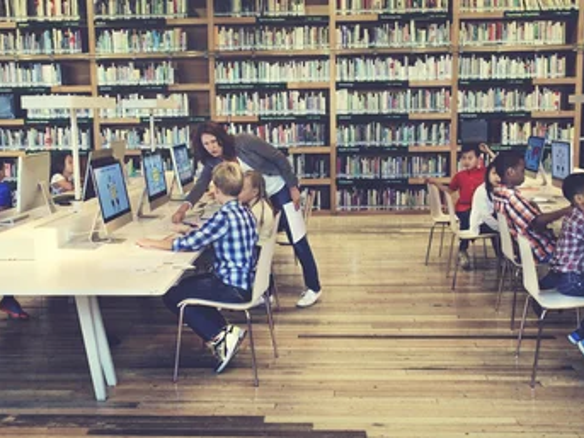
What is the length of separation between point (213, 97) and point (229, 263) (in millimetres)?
5334

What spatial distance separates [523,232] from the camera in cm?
439

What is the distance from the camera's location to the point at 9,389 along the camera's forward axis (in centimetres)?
369

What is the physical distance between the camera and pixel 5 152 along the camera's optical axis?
9.16 metres

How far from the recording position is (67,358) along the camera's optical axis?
4.12m

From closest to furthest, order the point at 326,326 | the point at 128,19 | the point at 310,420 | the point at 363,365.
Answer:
the point at 310,420 → the point at 363,365 → the point at 326,326 → the point at 128,19

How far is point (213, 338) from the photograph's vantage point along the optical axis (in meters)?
3.84

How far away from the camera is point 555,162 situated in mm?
6437

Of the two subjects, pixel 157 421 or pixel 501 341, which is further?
pixel 501 341

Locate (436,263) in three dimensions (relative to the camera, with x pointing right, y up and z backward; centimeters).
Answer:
(115, -35, -642)

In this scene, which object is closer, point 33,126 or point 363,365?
point 363,365

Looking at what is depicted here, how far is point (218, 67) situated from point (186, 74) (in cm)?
46

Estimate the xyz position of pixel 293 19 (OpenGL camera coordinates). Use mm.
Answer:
(19, 2134, -8672)

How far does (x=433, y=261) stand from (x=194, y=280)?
297 centimetres

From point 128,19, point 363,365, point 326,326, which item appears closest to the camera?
point 363,365

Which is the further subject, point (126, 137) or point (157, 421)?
point (126, 137)

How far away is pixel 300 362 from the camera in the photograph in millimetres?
4019

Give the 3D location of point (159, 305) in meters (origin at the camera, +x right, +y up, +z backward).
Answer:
(-0.86, -0.56, -5.23)

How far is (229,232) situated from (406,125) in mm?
5558

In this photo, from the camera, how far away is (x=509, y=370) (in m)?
3.84

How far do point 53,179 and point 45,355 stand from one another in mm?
2443

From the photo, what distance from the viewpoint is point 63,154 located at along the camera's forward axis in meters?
9.12

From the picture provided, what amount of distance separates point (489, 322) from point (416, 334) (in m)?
0.52
